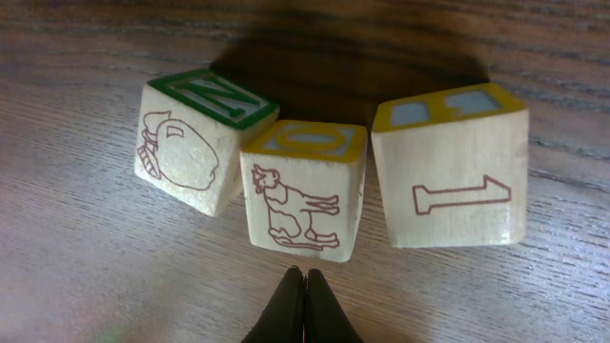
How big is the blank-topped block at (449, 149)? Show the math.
Actual size ~ 3.9 cm
Endpoints: (448, 91), (453, 245)
Apparent size = sqrt((453 - 448)**2 + (245 - 91)**2) = 154 px
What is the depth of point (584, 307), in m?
0.101
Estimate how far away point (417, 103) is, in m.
0.080
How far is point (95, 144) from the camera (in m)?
0.136
